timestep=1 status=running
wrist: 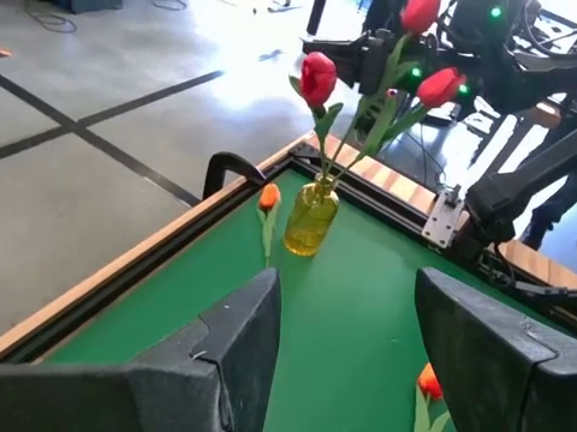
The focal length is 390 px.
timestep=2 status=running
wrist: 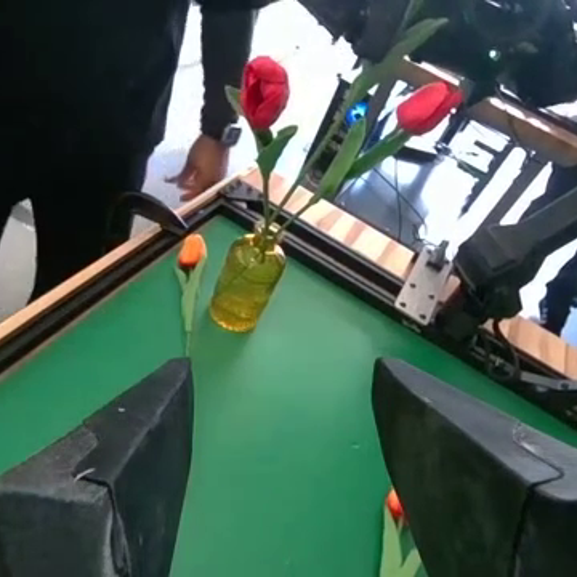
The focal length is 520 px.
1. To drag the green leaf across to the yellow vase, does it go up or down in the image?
Down.
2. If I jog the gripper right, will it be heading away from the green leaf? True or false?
False.
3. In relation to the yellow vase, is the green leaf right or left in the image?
Right.
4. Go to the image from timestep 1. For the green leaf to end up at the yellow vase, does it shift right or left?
Left.
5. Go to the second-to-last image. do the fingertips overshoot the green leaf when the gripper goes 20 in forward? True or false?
True.
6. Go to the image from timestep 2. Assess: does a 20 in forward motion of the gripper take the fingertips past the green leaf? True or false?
True.
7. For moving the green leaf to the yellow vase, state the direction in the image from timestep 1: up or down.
Up.
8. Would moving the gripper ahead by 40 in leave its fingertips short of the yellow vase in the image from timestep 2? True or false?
False.
